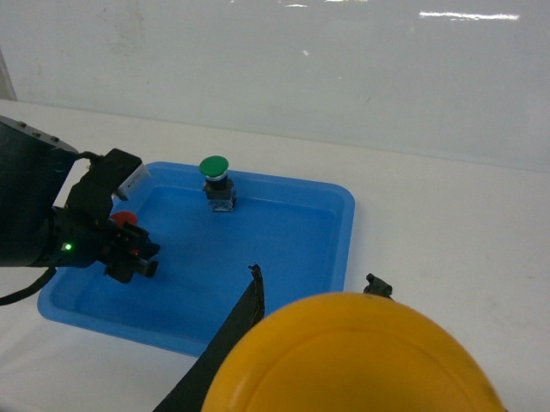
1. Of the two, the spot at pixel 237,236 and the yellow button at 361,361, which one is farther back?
the spot at pixel 237,236
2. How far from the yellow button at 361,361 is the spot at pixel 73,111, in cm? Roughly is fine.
around 82 cm
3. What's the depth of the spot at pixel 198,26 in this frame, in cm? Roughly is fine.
around 58 cm
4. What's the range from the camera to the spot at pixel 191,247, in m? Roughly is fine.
around 0.45 m
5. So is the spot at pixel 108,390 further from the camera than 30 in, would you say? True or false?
false
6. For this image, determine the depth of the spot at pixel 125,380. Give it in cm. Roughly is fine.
around 34 cm
